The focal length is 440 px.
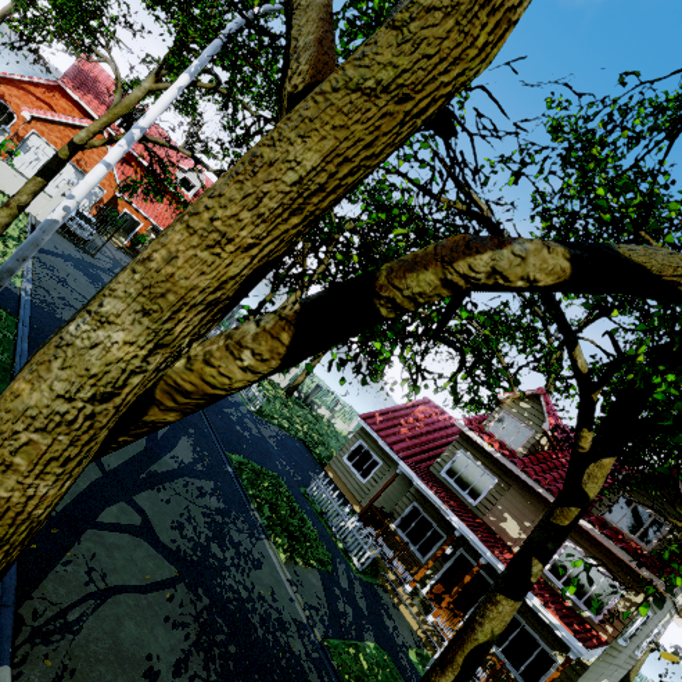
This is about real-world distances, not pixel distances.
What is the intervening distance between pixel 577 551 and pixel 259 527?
10715 mm

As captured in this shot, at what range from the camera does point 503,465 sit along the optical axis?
18.0 metres

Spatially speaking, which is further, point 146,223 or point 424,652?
point 146,223

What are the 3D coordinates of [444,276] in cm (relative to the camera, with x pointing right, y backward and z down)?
(53, -232, -33)

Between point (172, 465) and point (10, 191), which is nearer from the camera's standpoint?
point (172, 465)

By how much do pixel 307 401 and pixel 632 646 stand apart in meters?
25.1

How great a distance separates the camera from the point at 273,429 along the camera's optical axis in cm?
2235

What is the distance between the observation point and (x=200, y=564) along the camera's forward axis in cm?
881

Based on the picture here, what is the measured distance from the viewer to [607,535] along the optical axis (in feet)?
49.4

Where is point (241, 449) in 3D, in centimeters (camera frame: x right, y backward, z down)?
(-374, -1640, 405)

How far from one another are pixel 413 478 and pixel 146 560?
38.4 ft

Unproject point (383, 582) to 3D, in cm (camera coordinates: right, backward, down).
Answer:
(143, -1565, 844)

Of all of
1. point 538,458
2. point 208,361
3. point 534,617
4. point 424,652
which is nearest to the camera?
point 208,361

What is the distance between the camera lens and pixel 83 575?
6417 mm

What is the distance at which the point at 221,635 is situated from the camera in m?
7.64

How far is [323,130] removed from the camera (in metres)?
1.89

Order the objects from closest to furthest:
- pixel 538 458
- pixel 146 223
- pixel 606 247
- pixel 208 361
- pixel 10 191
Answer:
1. pixel 208 361
2. pixel 606 247
3. pixel 538 458
4. pixel 10 191
5. pixel 146 223

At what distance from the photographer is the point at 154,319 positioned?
189cm

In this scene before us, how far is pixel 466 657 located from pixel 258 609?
449cm

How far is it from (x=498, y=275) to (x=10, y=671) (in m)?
6.38

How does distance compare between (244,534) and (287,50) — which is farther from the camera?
(244,534)

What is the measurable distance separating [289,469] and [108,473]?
10512 millimetres

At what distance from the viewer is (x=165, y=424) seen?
2.26m
